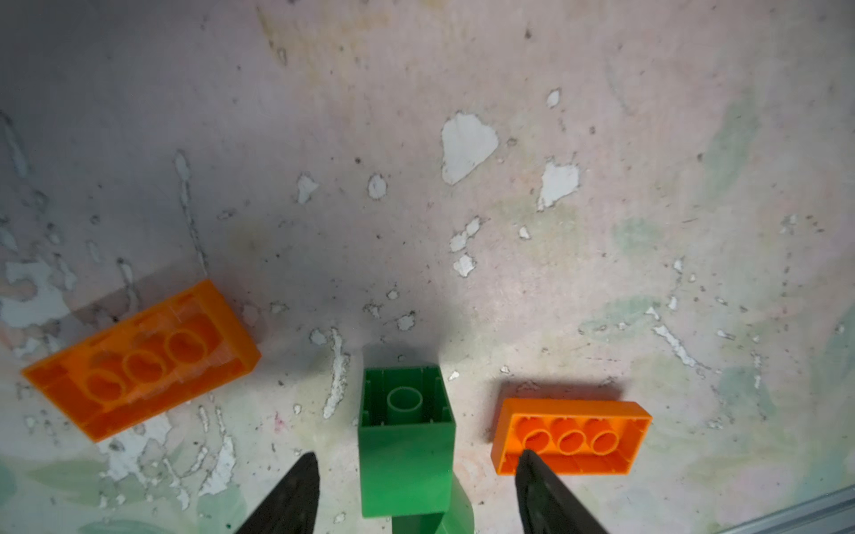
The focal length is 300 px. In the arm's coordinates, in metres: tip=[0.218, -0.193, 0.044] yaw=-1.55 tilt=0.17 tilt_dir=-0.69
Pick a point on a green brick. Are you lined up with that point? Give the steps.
Green brick: pixel (407, 462)
Going straight down, the gripper lands at: (414, 451)
Error right in the image ≈ -0.002 m
Error up in the image ≈ -0.004 m
Image right, in the arm's axes = (cos(yaw), sin(yaw)) = (cos(-1.55), sin(-1.55)) = (0.021, -1.000)
Image up, in the arm's axes = (-sin(yaw), cos(yaw)) = (1.000, 0.021)
Move = error right × image right + error up × image up = -0.002 × (0.021, -1.000) + (-0.004) × (1.000, 0.021) = (-0.004, 0.002) m
New position = tip + move = (0.218, -0.193) + (-0.004, 0.002) = (0.214, -0.191) m
Length of the move = √((-0.004)² + 0.002²) = 0.004 m
Lined up (within 0.02 m)? 0.004 < 0.02, so yes
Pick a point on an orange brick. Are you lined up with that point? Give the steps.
Orange brick: pixel (139, 360)
Going straight down, the gripper lands at: (414, 451)
Error right in the image ≈ -0.089 m
Error up in the image ≈ 0.025 m
Image right, in the arm's axes = (cos(yaw), sin(yaw)) = (cos(-1.55), sin(-1.55)) = (0.021, -1.000)
Image up, in the arm's axes = (-sin(yaw), cos(yaw)) = (1.000, 0.021)
Move = error right × image right + error up × image up = -0.089 × (0.021, -1.000) + 0.025 × (1.000, 0.021) = (0.023, 0.090) m
New position = tip + move = (0.218, -0.193) + (0.023, 0.090) = (0.241, -0.103) m
Length of the move = √(0.023² + 0.090²) = 0.093 m
Lined up (within 0.02 m)? 0.093 ≥ 0.02, so no
